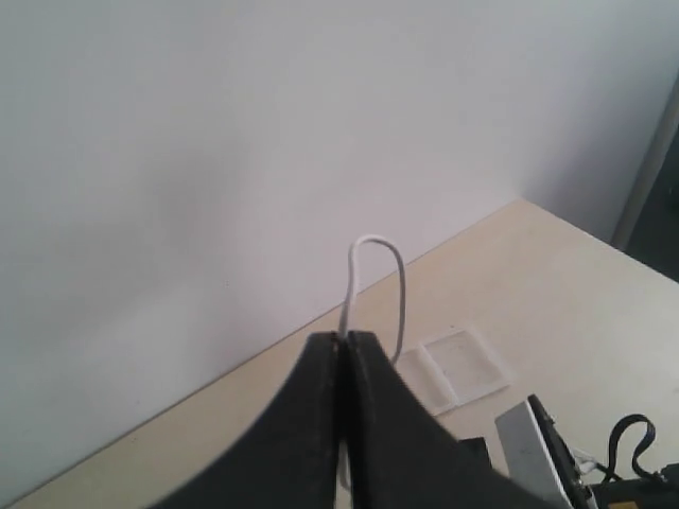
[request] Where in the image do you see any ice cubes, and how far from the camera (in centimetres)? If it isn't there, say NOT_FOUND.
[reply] NOT_FOUND
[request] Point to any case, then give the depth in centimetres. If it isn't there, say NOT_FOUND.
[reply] x=456, y=367, 77 cm
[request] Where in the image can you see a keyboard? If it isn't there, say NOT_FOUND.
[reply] NOT_FOUND
